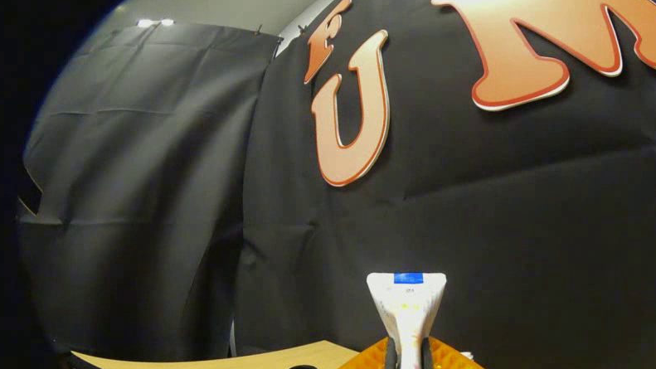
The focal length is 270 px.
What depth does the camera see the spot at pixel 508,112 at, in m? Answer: Estimated at 0.246 m.
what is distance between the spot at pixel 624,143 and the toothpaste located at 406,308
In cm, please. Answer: Approximately 26.9 cm.
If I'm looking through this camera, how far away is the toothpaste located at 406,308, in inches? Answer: Roughly 5.1 in from the viewpoint.
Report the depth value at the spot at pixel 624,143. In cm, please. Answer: Roughly 13.0 cm.
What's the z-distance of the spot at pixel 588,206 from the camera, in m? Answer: The spot at pixel 588,206 sits about 0.164 m away.
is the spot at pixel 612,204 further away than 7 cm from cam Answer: Yes.
